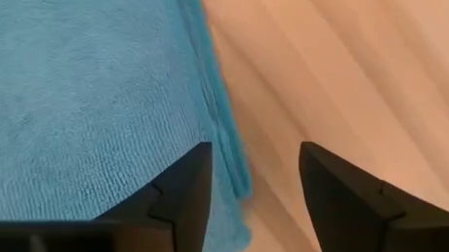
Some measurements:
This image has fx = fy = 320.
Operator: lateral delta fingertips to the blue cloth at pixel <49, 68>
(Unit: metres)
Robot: left by 0.096
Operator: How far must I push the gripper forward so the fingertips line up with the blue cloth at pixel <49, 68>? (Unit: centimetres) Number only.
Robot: 4.8
